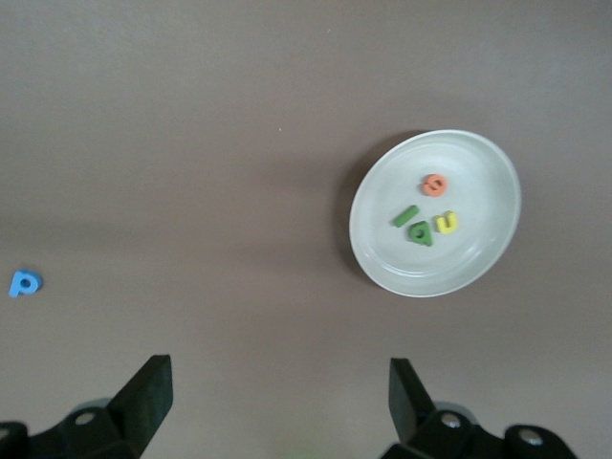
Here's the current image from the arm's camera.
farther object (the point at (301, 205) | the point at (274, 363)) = The point at (274, 363)
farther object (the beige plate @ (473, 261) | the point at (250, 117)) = The beige plate @ (473, 261)
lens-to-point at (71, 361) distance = 45.4 cm
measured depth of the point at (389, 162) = 40.1 cm
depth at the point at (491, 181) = 42.0 cm
